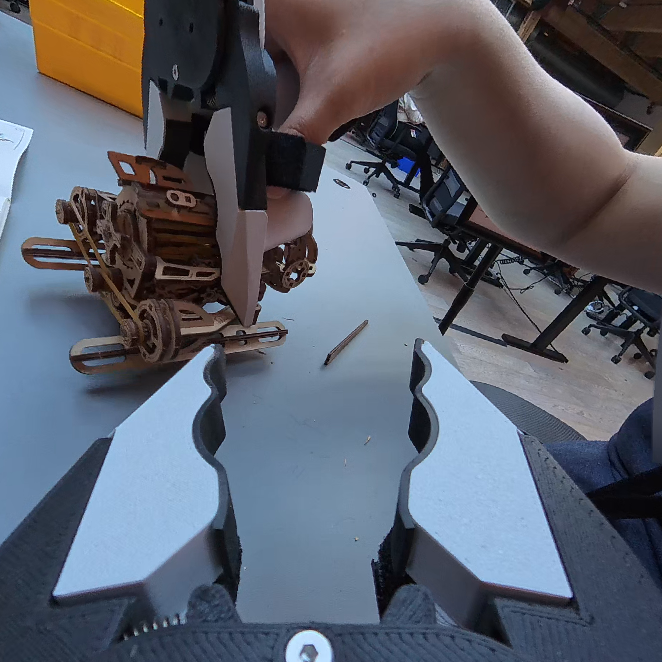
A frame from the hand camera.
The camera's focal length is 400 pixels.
### What distance is pixel (205, 604) from the camera at? (Unit: mm) Answer in a sentence.
It's roughly 53 millimetres from the lens.

### the depth at pixel (407, 240)? (Unit: mm) Tell me briefly.
Roughly 3481 millimetres from the viewpoint.

### Estimate how far from the lens pixel (514, 156) is. (Unit: mm) Tell me briefly.
269 millimetres from the camera.

### Is pixel (556, 140) farther from the camera than pixel (186, 431)? (yes/no)
yes

### How far is pixel (465, 37) from where the picture was taken? (Unit: mm) Tell me briefly.
Around 222 millimetres.

### need distance pixel (407, 240) to pixel (457, 139)
(Unit: mm) Answer in a sentence.
It comes to 3315 millimetres.

